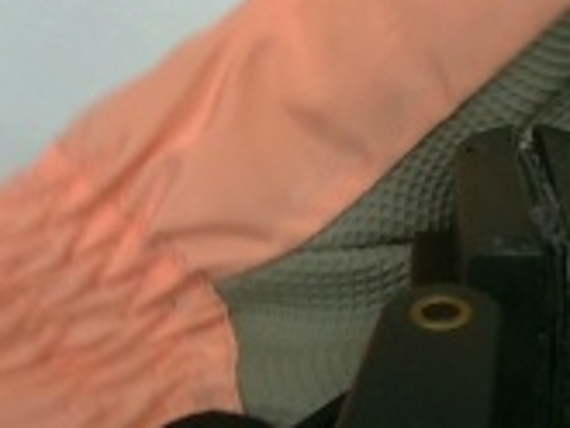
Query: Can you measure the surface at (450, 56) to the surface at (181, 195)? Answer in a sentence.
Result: The distance of the surface at (450, 56) from the surface at (181, 195) is about 0.053 m.
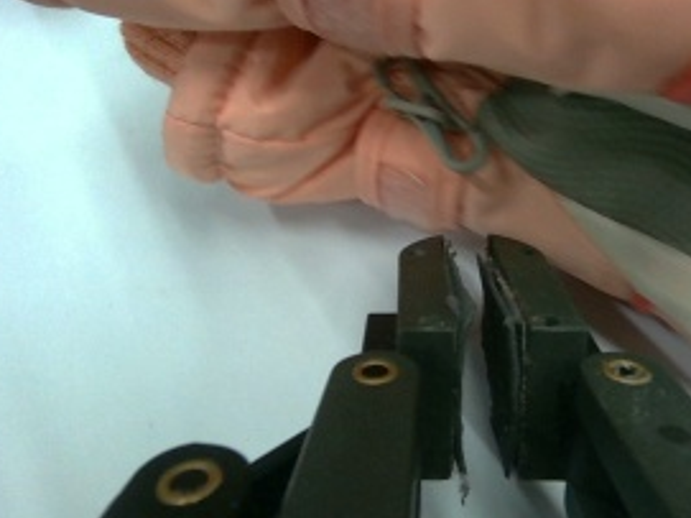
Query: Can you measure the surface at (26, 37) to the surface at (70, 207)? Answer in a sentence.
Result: The distance of the surface at (26, 37) from the surface at (70, 207) is about 0.087 m.
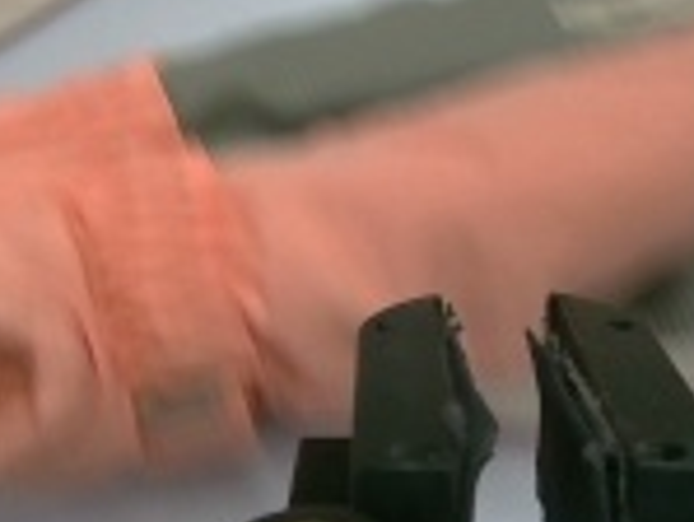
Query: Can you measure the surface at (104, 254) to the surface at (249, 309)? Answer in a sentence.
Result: The distance of the surface at (104, 254) from the surface at (249, 309) is about 0.022 m.
